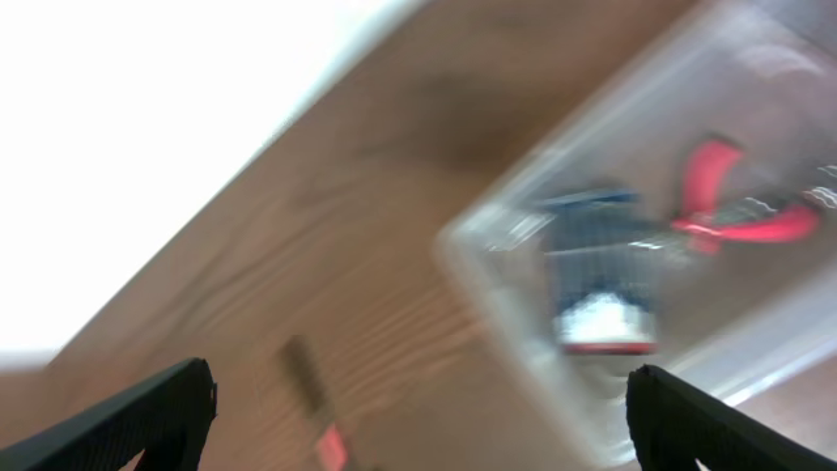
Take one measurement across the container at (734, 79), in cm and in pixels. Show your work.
Physical size ~ 26.6 cm
Edges: (594, 100), (782, 380)
Size in the image = sqrt((782 - 594)**2 + (380 - 100)**2) = 337 px
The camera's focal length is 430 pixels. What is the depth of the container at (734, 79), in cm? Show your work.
Distance = focal length * physical size / size in the image = 430 * 26.6 / 337 = 33.9 cm
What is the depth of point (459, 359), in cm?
40.6
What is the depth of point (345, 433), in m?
0.443
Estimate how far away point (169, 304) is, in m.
0.585
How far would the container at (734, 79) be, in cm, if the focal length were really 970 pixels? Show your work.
Distance = focal length * physical size / size in the image = 970 * 26.6 / 337 = 76.6 cm
